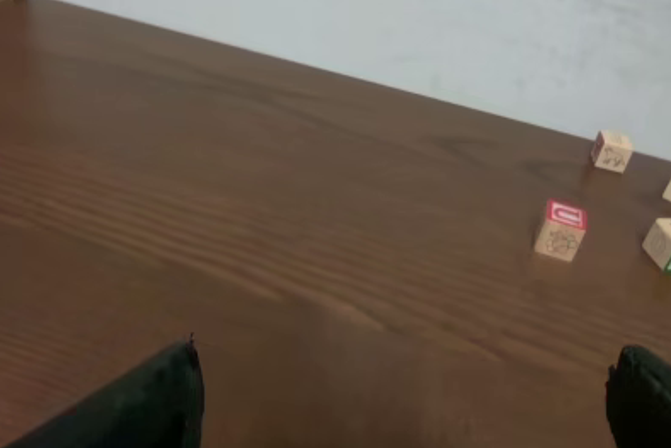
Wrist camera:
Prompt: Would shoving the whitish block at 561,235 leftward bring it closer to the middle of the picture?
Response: yes

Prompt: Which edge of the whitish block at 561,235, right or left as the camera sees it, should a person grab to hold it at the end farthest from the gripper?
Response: right

